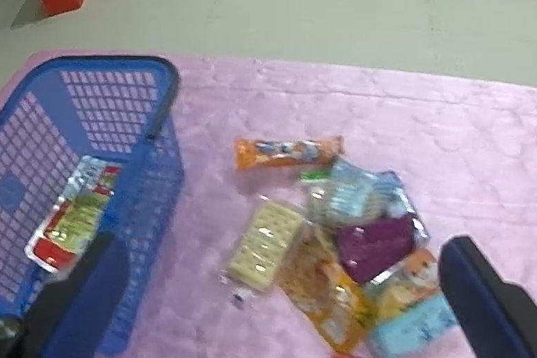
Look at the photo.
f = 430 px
Prompt: In which direction, right or left, would the basket at (18, 279) travel across the frame if it were brought toward the middle? Return JSON.
Response: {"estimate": "right"}

Prompt: To centre the light blue pack at (411, 328) in the shot, which way should the camera pan, right or left? Return JSON.
Response: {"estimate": "right"}

Prompt: Compared with the spot now at the image centre, does the light blue pack at (411, 328) slip out of the picture earlier or later when the camera turns right? Return JSON.
Response: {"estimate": "later"}

Prompt: If a marble started at the basket at (18, 279) and rolled straight toward the right edge of the photo, would it cross the photo's centre line? Return JSON.
Response: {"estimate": "yes"}

